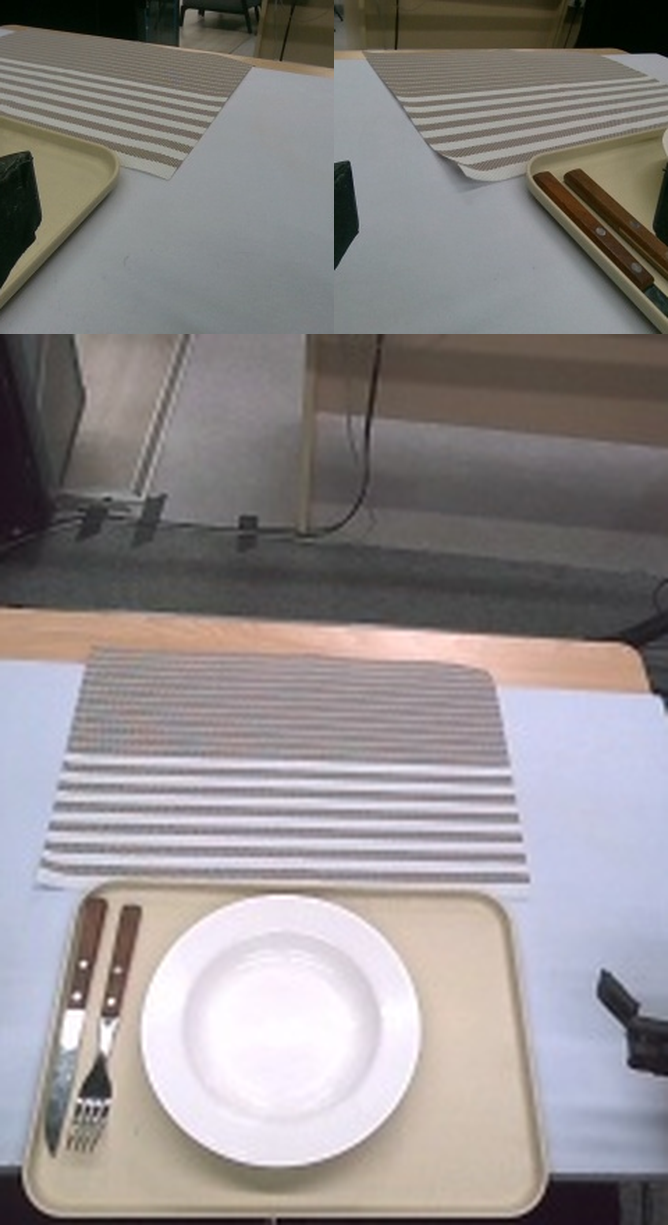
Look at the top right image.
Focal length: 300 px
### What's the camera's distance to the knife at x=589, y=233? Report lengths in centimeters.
19.1 centimeters

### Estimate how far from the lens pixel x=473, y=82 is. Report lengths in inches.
15.0 inches

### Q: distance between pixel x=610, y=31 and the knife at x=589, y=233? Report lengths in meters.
1.566 meters

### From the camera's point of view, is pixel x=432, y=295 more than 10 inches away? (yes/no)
no

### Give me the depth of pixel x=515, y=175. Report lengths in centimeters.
24.2 centimeters

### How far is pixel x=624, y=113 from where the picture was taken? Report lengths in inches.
15.4 inches

